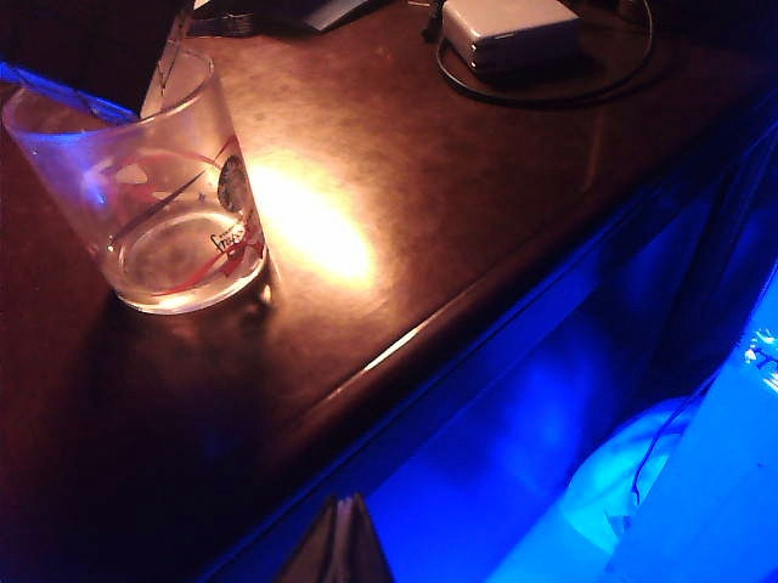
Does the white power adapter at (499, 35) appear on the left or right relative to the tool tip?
Right

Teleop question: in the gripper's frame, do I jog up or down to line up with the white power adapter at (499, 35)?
Up

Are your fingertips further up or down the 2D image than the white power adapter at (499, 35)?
Down

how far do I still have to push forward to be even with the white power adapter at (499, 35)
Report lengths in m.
0.353 meters

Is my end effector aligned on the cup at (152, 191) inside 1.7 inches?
Nope

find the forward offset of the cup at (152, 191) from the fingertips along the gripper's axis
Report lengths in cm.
13.1 centimeters

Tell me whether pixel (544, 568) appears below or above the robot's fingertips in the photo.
Below

